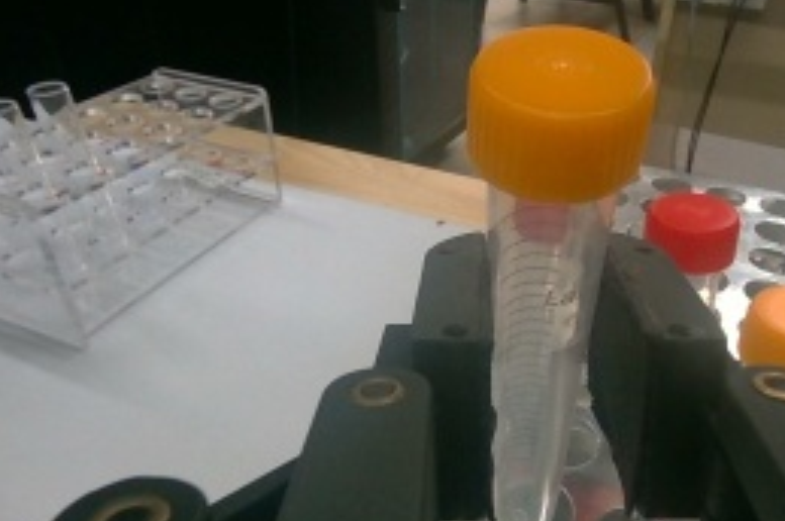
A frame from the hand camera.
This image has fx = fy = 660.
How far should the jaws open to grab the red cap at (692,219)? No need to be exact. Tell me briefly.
roughly 0.02 m
